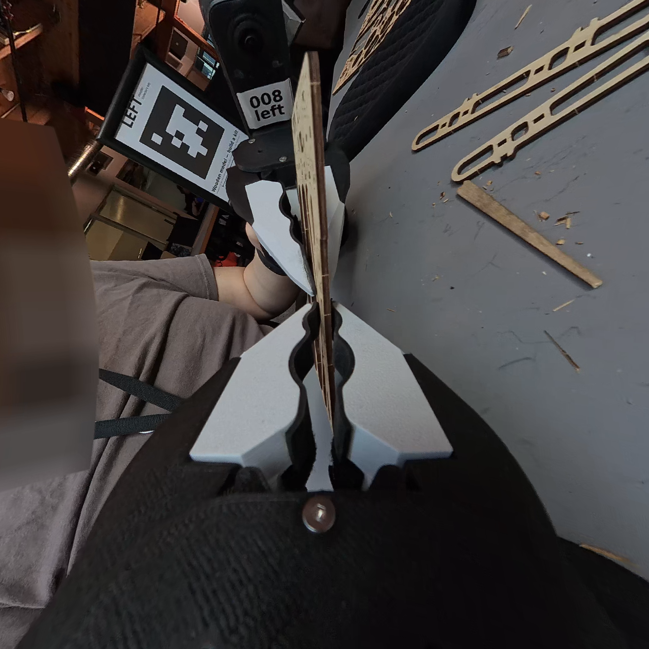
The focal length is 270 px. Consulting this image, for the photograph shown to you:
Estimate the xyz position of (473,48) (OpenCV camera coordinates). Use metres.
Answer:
(0.110, -0.204, 0.201)

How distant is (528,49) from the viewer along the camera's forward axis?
158 millimetres

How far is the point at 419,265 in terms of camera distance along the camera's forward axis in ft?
0.562

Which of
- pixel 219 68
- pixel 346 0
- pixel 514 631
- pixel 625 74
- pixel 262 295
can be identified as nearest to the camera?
pixel 514 631

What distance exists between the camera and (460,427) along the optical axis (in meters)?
0.070

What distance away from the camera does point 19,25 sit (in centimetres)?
323.3

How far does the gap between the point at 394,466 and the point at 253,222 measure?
0.534ft

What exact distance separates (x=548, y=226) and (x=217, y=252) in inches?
124.41

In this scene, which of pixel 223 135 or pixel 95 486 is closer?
pixel 95 486

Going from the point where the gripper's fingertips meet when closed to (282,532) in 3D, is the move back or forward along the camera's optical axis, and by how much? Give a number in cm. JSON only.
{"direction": "back", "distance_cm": 10.5}

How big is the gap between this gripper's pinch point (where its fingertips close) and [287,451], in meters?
0.095

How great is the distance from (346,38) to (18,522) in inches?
34.42

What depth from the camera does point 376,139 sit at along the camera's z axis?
27.8 cm

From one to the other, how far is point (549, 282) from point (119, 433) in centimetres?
33.9

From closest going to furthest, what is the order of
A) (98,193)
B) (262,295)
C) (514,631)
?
1. (514,631)
2. (262,295)
3. (98,193)

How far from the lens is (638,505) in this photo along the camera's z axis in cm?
7.4

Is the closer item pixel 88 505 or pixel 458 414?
pixel 458 414

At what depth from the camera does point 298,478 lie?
18.5 cm

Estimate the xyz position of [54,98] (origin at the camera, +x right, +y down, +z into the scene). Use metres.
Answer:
(-4.155, -3.469, 4.186)

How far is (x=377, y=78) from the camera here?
0.916ft

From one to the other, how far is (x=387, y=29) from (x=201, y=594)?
525mm

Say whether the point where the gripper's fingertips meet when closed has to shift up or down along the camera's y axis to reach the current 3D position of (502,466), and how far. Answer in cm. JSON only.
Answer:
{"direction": "down", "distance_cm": 4.5}

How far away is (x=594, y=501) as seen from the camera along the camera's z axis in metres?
0.080

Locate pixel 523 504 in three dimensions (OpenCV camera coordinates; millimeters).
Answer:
(40, 36, 55)

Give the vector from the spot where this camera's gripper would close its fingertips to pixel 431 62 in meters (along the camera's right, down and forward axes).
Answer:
(0.092, -0.209, 0.077)

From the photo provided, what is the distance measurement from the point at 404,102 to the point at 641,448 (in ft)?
0.993

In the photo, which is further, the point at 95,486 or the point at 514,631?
the point at 95,486
